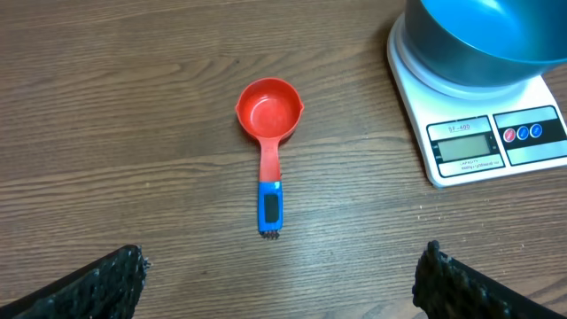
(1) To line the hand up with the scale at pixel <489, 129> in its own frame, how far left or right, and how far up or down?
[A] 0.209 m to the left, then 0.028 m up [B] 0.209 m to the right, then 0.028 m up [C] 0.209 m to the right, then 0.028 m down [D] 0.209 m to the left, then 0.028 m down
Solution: [C]
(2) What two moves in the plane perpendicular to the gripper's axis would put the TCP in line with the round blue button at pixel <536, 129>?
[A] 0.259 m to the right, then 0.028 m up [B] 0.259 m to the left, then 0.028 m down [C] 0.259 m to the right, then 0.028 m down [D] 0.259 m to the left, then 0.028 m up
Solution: [C]
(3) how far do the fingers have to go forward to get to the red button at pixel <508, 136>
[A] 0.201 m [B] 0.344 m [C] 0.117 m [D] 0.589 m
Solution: [A]
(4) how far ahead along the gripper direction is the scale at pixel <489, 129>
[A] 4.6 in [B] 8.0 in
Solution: [B]
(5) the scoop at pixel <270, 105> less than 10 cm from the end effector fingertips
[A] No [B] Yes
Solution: [A]
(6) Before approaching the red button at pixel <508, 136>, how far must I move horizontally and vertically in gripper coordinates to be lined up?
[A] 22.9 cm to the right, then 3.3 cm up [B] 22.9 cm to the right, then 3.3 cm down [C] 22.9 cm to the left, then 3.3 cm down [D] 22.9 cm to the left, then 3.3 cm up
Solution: [B]
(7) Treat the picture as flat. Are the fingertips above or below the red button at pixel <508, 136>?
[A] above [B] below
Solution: [B]
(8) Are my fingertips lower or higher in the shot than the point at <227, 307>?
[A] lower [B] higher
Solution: [B]
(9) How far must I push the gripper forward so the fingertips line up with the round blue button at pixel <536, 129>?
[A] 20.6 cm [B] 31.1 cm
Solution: [A]
